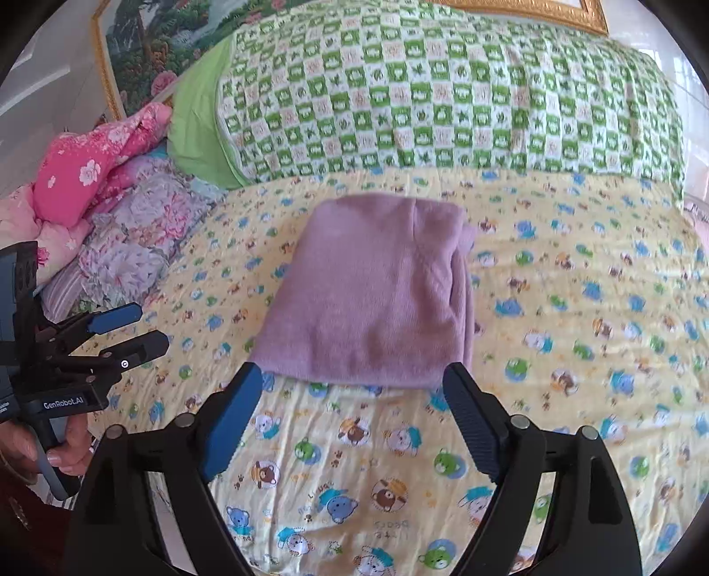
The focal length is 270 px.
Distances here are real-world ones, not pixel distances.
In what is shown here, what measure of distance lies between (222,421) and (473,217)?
43.0 cm

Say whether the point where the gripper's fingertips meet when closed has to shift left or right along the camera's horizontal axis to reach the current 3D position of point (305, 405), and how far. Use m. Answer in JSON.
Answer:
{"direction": "left", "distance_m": 0.050}

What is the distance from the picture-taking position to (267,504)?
0.191 metres

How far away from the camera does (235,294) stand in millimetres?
428

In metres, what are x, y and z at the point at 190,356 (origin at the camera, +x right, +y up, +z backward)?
(-0.243, -0.095, -0.353)

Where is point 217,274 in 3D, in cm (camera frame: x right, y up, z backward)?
(-26.1, 3.6, -48.6)

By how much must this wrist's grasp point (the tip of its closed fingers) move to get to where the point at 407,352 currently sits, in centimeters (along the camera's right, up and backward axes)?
(4.9, -1.7, -10.4)

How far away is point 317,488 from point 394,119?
59.4 cm

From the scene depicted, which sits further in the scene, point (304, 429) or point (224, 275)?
point (224, 275)

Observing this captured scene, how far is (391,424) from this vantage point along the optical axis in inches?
9.15

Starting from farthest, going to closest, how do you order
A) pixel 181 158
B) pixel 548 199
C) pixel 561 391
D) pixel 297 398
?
pixel 181 158, pixel 548 199, pixel 297 398, pixel 561 391

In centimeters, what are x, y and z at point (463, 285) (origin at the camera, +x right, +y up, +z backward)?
(12.2, 0.8, -28.1)

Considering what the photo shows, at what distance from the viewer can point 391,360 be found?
0.234 meters

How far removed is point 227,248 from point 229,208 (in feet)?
0.563

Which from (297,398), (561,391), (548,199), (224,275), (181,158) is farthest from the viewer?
(181,158)

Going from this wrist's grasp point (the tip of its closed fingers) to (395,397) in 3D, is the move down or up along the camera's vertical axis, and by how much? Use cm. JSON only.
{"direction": "down", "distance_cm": 6.7}

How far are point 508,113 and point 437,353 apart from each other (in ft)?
1.604

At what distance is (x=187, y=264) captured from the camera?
1.796 feet

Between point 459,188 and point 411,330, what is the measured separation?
0.336 metres

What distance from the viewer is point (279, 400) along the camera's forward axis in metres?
0.279

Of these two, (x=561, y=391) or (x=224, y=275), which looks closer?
(x=561, y=391)

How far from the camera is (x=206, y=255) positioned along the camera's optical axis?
0.543 m

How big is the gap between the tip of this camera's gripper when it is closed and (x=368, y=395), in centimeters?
15.4

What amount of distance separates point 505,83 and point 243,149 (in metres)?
0.616

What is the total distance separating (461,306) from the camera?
0.870ft

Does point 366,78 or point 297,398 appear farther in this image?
point 366,78

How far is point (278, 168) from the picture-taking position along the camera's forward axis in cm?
61.2
